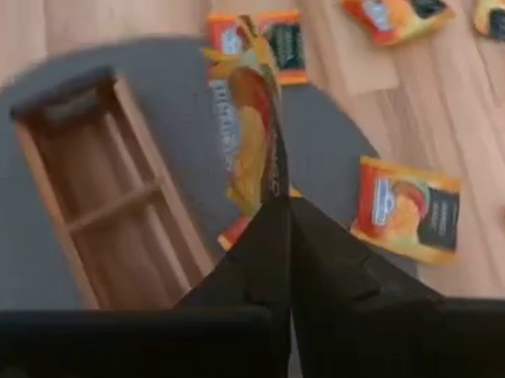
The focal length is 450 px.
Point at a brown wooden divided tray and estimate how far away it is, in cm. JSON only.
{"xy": [135, 250], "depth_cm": 31.2}
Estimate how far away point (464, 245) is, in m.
0.321
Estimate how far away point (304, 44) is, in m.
0.362
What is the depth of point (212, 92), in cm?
34.8
